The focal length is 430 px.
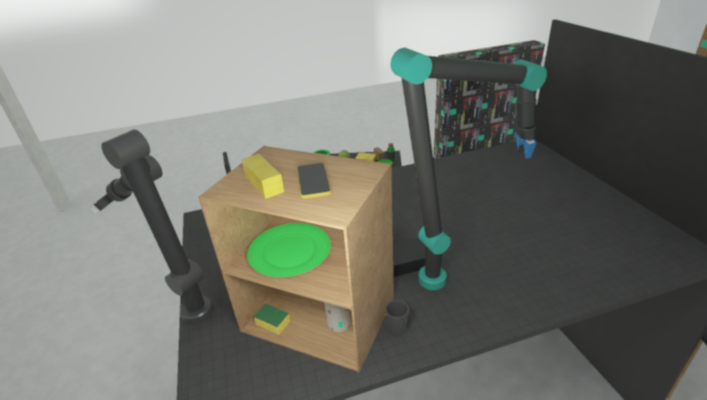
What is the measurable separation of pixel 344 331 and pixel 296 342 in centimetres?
14.3

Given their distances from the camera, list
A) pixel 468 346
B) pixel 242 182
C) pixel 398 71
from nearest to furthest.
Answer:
pixel 398 71, pixel 242 182, pixel 468 346

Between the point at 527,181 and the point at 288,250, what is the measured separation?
1.183 meters

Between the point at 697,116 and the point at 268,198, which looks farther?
the point at 697,116

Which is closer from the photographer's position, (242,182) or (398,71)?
(398,71)

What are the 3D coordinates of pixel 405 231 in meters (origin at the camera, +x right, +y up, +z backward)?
(0.199, -0.119, -1.635)

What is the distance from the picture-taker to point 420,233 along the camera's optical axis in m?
1.313

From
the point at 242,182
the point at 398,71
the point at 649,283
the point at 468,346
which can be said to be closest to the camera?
the point at 398,71

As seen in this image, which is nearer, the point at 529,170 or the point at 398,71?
the point at 398,71

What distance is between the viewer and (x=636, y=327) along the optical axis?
1.833m

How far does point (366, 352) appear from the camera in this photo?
1.174 meters

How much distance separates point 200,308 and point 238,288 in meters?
0.189

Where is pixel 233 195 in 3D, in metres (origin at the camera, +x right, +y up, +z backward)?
(-0.282, 0.011, -1.011)

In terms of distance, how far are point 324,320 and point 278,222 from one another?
0.327 m

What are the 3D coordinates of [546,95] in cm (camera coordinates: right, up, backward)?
(92.3, 50.1, -205.0)

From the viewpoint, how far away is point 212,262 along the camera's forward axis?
1557 mm

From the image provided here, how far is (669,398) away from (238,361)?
6.595 ft

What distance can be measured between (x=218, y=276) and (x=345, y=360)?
0.580 m

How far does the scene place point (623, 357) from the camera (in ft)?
6.380

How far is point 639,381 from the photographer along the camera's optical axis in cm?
188.1

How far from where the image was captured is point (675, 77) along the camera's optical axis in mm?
1440

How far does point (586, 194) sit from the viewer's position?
1.761m

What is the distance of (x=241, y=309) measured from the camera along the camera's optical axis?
1254 millimetres
